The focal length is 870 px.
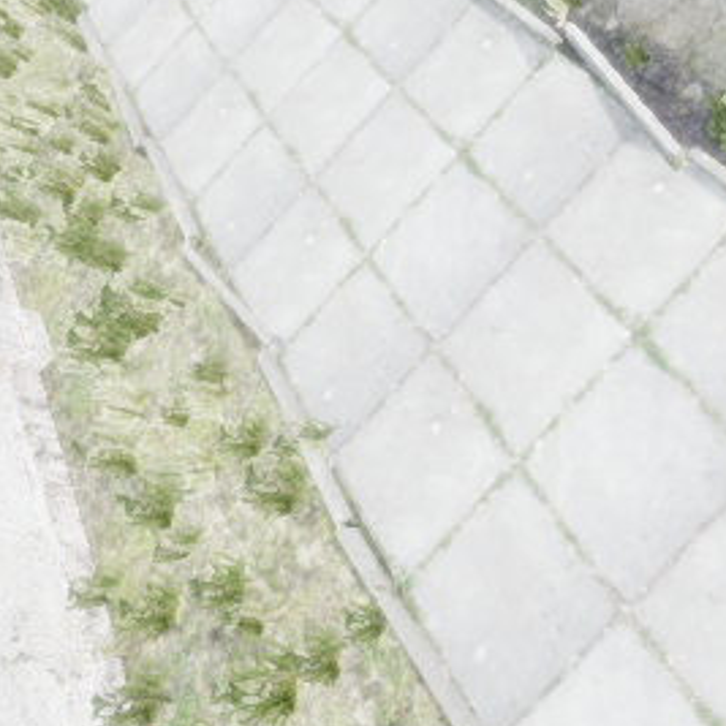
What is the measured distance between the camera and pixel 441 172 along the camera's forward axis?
19.9ft

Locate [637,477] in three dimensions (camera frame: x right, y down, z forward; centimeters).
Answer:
(147, 59, 459)

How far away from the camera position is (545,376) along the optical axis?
5.11 metres

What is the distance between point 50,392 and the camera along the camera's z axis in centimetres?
829

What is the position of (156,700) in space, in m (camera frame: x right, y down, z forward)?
(-1.16, 1.97, 6.20)

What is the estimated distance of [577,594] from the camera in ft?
15.3

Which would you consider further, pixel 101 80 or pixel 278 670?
pixel 101 80

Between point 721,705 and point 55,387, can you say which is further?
point 55,387

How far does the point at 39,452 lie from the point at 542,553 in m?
4.49

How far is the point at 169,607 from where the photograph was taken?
6504mm

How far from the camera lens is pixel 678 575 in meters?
4.34

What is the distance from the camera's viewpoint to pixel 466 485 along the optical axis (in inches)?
208

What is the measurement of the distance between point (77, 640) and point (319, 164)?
3.60 m

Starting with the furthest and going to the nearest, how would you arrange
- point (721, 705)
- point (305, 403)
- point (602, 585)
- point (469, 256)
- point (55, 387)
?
1. point (55, 387)
2. point (305, 403)
3. point (469, 256)
4. point (602, 585)
5. point (721, 705)

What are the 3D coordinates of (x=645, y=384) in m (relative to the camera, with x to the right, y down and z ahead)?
(1.56, 0.11, 4.67)

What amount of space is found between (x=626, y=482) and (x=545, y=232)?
1643 millimetres

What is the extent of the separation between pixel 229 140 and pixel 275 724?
179 inches

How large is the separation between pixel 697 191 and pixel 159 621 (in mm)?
4423

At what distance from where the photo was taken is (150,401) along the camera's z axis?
7390 millimetres

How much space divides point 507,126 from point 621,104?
896mm

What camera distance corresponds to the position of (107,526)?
7.27 metres

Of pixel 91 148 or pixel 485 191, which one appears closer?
pixel 485 191

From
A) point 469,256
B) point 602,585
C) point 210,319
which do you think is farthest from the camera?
point 210,319
